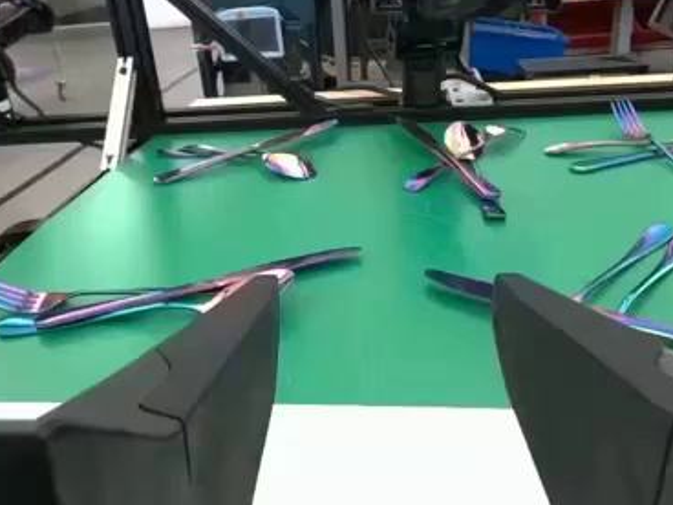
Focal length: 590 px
Q1. Along the approach direction, how far is the spoon @ x=655, y=235 past the fingertips? Roughly is fine.
A1. That'd be 31 centimeters.

Q2. Which way, and how far, should the hand shift sideways to be centered on the spoon @ x=655, y=235? Roughly is fine.
A2. That's 23 centimeters to the right.

